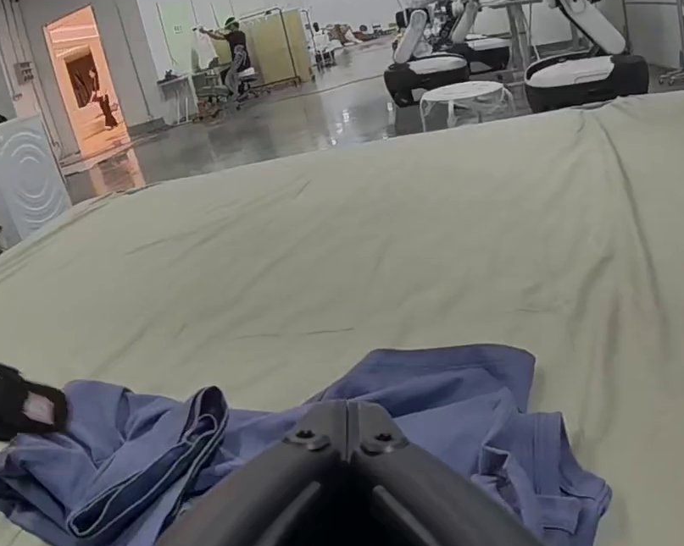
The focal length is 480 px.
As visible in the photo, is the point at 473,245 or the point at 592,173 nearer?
the point at 473,245

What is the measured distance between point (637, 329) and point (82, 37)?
856.3 cm

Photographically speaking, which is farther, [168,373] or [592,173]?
[592,173]

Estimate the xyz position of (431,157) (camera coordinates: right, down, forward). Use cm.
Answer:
(17.9, -22.6, 92.6)

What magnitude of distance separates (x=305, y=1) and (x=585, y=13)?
6.156 m

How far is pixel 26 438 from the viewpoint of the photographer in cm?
27.6

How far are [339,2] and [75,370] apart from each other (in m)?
7.958

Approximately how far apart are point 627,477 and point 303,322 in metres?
0.342

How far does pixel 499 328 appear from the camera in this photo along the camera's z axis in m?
0.418

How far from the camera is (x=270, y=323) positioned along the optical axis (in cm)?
52.0

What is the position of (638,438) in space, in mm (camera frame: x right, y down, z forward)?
(194, 116, 273)

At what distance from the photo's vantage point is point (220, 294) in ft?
1.988

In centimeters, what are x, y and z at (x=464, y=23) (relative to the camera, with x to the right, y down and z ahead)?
(135.6, -268.6, 465.2)

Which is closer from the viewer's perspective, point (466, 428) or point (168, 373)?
point (466, 428)

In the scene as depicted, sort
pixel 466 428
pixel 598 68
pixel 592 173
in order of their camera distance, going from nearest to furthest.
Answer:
pixel 466 428
pixel 592 173
pixel 598 68

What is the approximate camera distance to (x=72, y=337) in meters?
0.587

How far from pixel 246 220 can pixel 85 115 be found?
7.889m

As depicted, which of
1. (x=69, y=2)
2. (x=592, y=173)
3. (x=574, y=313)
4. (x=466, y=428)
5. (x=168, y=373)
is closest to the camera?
(x=466, y=428)

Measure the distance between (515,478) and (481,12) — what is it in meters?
5.743

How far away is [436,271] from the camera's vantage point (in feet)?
1.756

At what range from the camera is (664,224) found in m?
0.483

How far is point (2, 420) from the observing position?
26.2 centimetres

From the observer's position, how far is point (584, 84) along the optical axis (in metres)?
2.202
